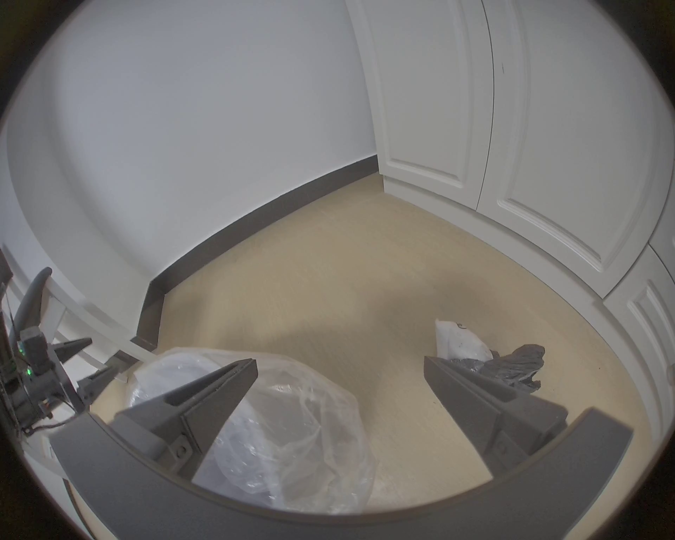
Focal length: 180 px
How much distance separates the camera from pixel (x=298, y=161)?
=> 66 cm
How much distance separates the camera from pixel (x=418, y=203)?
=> 60 cm
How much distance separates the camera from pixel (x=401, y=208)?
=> 63 cm
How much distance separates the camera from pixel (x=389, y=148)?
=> 54 cm
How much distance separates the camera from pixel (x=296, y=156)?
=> 65 cm
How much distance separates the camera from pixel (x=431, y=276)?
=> 42 cm
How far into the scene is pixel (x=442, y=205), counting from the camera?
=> 51 cm
